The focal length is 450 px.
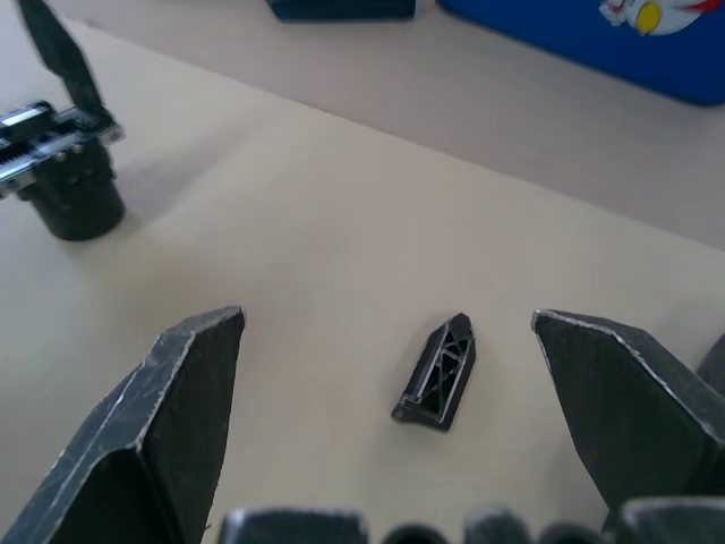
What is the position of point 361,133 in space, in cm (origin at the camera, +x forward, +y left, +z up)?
(37.7, 0.3, 11.5)

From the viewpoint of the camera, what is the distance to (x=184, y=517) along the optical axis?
0.215 ft

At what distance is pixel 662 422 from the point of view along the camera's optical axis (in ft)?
0.21

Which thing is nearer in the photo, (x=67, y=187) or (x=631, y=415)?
(x=631, y=415)

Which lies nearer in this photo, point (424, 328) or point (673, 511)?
point (673, 511)

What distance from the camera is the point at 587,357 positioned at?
8.3 centimetres

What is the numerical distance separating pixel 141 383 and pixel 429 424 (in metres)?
0.17

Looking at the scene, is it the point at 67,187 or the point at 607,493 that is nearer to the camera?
the point at 607,493

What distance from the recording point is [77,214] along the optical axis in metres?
0.26

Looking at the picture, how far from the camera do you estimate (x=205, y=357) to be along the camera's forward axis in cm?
7.9

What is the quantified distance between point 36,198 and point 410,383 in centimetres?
23.0

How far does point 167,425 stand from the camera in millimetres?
63

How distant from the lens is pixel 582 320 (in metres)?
0.09

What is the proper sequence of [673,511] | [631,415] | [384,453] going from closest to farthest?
[673,511] < [631,415] < [384,453]

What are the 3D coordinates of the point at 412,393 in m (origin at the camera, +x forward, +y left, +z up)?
(0.216, -0.023, -0.061)

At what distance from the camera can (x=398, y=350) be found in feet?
0.80

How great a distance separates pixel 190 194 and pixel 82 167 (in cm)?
7.4

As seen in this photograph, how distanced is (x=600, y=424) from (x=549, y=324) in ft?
0.08

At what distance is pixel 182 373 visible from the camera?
2.70 inches

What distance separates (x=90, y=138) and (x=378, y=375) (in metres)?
0.20

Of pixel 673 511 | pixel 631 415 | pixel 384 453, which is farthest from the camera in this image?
pixel 384 453

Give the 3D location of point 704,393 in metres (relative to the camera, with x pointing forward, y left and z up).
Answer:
(0.064, -0.049, -0.018)
